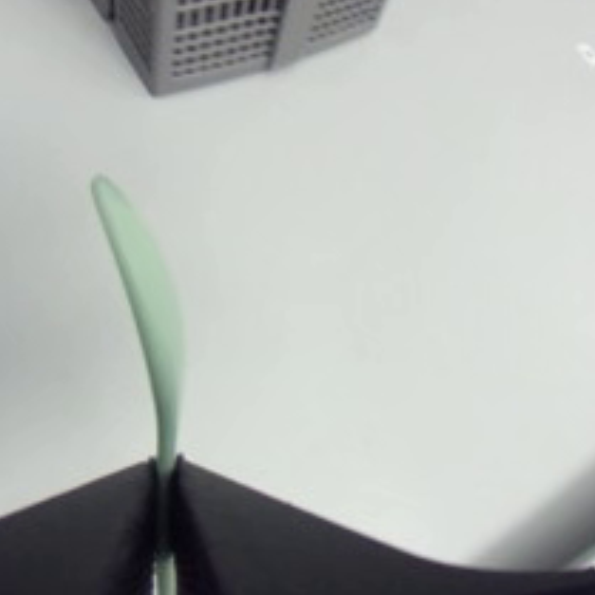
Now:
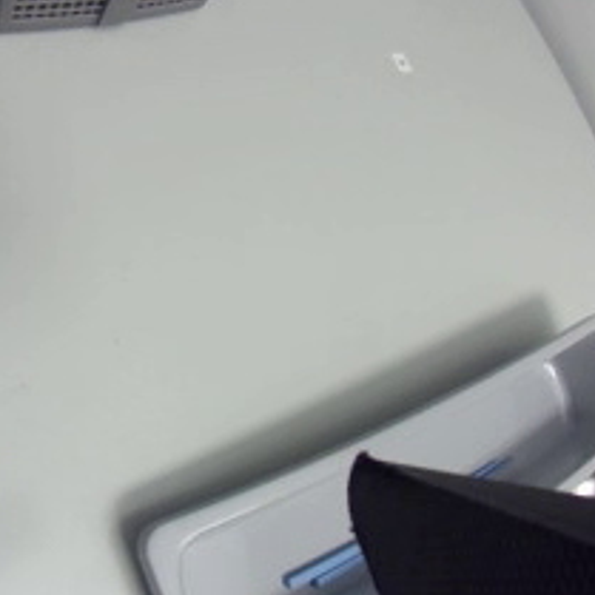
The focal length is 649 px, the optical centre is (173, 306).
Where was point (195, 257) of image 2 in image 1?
[433, 324]
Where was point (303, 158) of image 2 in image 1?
[523, 184]
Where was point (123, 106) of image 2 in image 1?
[319, 158]
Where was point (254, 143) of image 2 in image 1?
[470, 177]
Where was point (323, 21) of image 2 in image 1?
[501, 24]
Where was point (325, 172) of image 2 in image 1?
[549, 196]
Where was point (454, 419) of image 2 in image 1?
out of view
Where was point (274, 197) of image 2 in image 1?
[504, 237]
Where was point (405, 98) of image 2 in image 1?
out of view
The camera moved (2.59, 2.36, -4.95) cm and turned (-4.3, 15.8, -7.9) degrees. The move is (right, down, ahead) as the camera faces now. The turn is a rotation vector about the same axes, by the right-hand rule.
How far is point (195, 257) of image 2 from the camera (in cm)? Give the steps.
In image 1: (433, 324)
Lens distortion: too large to triangulate
Depth ≈ 34.8 cm
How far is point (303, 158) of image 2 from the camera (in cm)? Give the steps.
In image 1: (523, 184)
Lens distortion: too large to triangulate
Depth ≈ 39.5 cm
